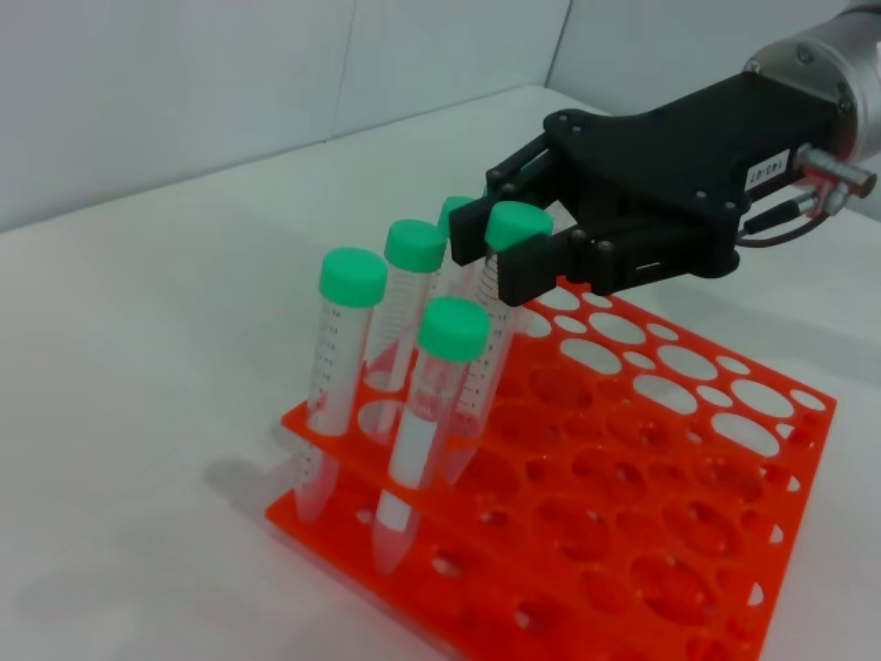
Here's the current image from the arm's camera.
the round green screw cap at x=353, y=271 physical width: 2.0 cm.
